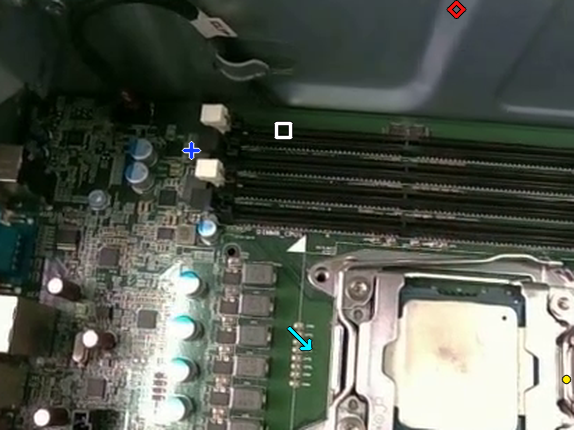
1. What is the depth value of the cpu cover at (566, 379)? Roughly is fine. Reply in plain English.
The range from the camera to the cpu cover at (566, 379) is 173 millimetres.
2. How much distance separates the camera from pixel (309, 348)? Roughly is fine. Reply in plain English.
Judging by eye, pixel (309, 348) is 184 millimetres from the camera.
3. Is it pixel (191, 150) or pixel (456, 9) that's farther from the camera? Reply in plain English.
Comparing pixel (191, 150) with pixel (456, 9), the object at greater depth is pixel (191, 150).
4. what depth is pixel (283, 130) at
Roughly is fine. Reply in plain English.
The range from the camera to pixel (283, 130) is 205 millimetres.
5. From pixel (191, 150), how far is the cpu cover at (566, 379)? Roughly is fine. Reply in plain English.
Going straight from pixel (191, 150) to the cpu cover at (566, 379) covers 151 millimetres.
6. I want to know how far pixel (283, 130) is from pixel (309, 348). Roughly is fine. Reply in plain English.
Straight-line distance, pixel (283, 130) to pixel (309, 348): 79 millimetres.
